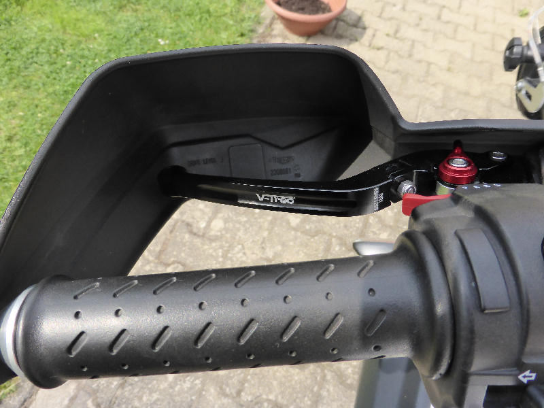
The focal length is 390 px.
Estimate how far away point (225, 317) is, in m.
0.111
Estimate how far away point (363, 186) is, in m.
0.190
